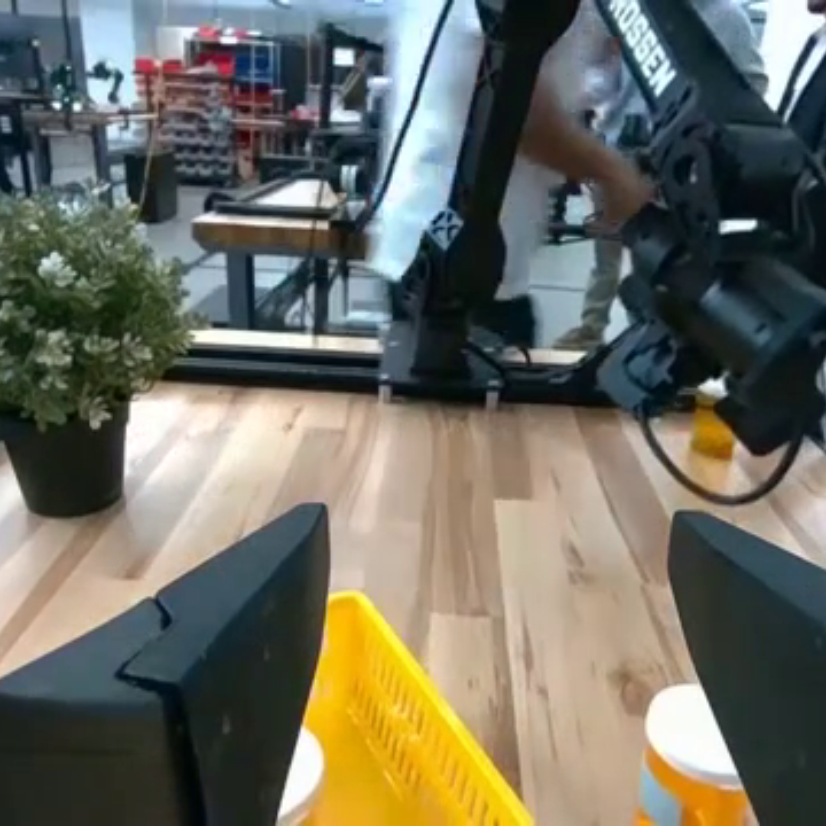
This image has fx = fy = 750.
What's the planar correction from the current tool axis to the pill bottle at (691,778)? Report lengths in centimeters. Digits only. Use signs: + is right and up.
(7.9, -15.6)
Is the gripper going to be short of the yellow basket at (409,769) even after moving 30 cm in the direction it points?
no
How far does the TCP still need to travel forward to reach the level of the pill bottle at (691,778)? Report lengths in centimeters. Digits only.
10.9
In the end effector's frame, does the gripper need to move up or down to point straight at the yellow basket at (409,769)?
down
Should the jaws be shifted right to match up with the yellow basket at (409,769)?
no
